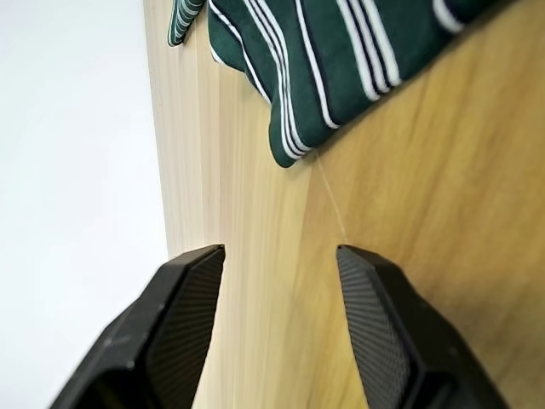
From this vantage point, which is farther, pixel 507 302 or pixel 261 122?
pixel 261 122

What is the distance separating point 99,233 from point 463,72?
2.414 feet

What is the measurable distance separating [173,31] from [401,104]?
1.007 feet

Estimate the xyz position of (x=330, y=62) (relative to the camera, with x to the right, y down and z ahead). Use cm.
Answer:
(1.9, -5.5, 9.0)

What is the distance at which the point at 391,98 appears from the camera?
8.4cm

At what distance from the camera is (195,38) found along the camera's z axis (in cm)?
25.7

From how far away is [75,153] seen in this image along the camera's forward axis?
55.1cm

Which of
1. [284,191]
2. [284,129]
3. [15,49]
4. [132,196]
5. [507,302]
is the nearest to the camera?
[507,302]

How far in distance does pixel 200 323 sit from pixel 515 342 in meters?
0.086

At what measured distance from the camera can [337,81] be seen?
0.294 feet

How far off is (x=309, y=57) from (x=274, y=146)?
0.139 ft

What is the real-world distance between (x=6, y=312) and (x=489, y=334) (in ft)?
2.846

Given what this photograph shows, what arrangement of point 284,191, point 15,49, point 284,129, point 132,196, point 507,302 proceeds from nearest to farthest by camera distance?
point 507,302 → point 284,129 → point 284,191 → point 15,49 → point 132,196

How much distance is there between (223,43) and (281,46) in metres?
0.064

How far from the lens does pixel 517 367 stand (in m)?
0.068

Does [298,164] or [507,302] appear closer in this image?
[507,302]

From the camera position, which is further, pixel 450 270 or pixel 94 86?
pixel 94 86

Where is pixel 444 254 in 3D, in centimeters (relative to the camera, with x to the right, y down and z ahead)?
(5.2, 1.0, 7.9)

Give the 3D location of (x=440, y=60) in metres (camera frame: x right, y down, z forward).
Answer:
(0.045, -0.044, 0.071)

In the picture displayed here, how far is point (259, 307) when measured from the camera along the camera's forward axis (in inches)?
8.48

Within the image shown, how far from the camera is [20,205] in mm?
532

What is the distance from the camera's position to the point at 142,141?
61.6 cm

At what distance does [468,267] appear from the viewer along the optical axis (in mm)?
74
